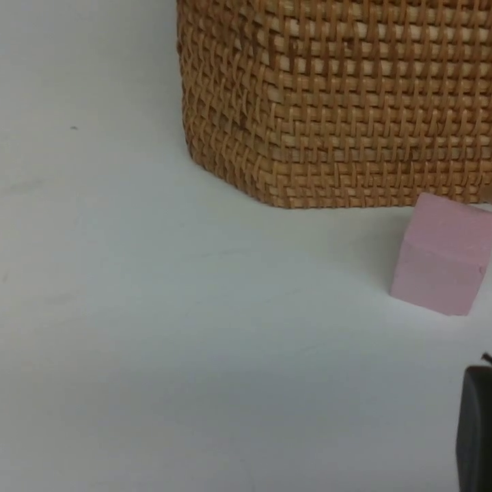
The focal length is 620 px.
> How much is the width of the pink cube? Report lengths in cm.
about 3.4 cm
